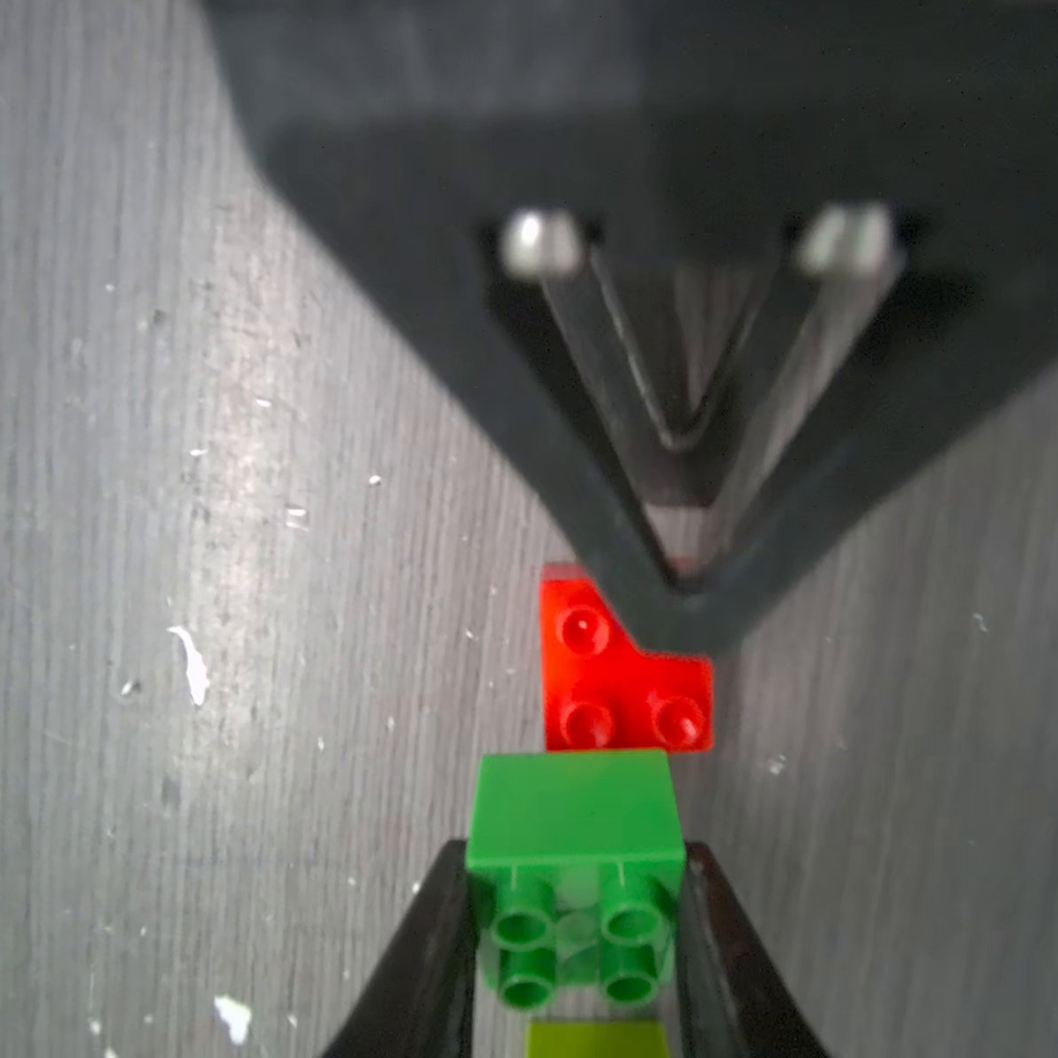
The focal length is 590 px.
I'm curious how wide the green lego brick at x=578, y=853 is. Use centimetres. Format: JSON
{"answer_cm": 3.0}
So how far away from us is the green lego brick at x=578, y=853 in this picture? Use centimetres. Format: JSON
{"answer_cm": 8.5}
